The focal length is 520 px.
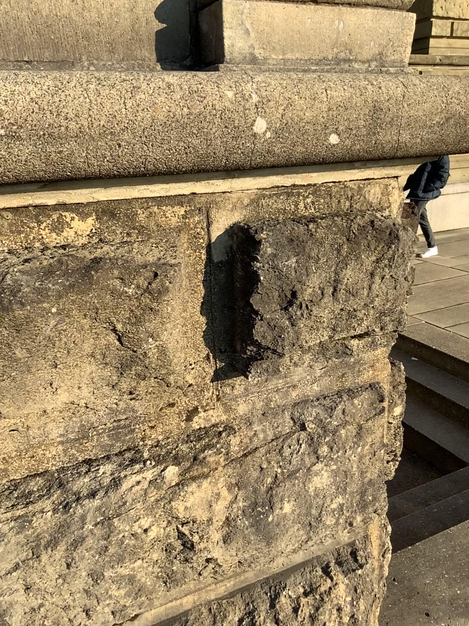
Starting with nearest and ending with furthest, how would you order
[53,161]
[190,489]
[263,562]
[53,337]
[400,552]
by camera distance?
[53,161] < [53,337] < [190,489] < [263,562] < [400,552]

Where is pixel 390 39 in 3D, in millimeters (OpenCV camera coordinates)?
(311, -528, 1026)

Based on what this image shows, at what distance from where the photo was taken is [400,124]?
0.92 m

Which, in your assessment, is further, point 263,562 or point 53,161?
point 263,562

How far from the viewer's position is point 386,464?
1430 mm

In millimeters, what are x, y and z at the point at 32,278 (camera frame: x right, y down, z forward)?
(-284, -38, 729)

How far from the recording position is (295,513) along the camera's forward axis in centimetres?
117

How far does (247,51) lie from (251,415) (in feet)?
2.36

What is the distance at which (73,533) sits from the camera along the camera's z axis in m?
0.91

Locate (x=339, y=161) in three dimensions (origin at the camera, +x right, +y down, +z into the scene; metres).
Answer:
(0.20, -0.27, 0.98)

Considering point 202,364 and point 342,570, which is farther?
point 342,570

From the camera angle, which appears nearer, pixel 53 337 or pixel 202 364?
pixel 53 337

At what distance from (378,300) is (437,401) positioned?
3.14 m

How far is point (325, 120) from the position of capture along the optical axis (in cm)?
86

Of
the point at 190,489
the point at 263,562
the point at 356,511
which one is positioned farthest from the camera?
the point at 356,511

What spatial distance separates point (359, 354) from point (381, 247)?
270 mm

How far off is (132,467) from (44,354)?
1.04 feet

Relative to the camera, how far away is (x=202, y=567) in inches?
43.2

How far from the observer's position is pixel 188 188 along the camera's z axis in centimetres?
92

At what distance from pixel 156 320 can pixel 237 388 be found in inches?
12.9

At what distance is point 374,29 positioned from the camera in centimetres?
100

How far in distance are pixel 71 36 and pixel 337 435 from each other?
0.98m

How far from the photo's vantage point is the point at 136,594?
1043 mm
